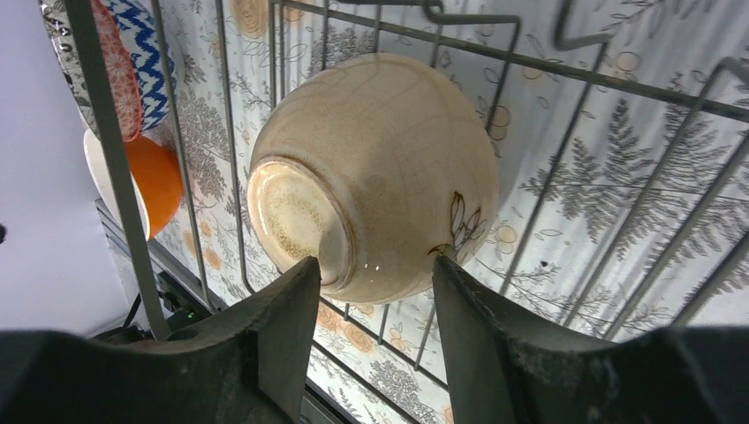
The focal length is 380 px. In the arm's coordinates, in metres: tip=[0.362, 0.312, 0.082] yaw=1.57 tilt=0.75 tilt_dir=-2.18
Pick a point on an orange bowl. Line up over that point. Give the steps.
Orange bowl: pixel (152, 159)
Going straight down, the gripper lands at: (376, 263)
Gap right in the image ≈ -0.313 m
Gap up in the image ≈ -0.032 m (measured in the arm's xy plane; from this camera angle, the point appears above the landing spot)
Image right, in the arm's axes = (cos(yaw), sin(yaw)) = (cos(1.57), sin(1.57)) = (0.001, 1.000)
Image up, in the arm's axes = (-sin(yaw), cos(yaw)) = (-1.000, 0.001)
Move = gap right · image right + gap up · image up = -0.313 · (0.001, 1.000) + (-0.032) · (-1.000, 0.001) = (0.032, -0.313) m
New position = tip + move = (0.362, 0.312) + (0.032, -0.313) = (0.394, -0.001) m
Length of the move = √(0.032² + (-0.313)²) = 0.315 m
Lined up already (within 0.02 m)? 0.315 ≥ 0.02, so no
